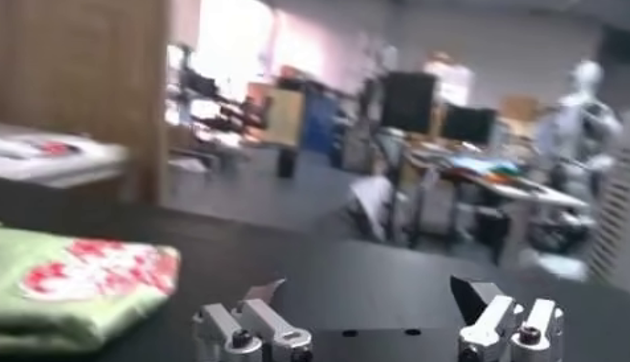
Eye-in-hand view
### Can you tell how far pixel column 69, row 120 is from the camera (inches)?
63.6 in

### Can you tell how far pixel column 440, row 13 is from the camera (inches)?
245.8 in

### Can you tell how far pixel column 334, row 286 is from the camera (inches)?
23.1 in

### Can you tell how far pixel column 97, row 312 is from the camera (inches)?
13.9 in

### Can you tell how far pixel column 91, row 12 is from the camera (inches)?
60.6 in

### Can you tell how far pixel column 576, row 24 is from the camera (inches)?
235.6 in

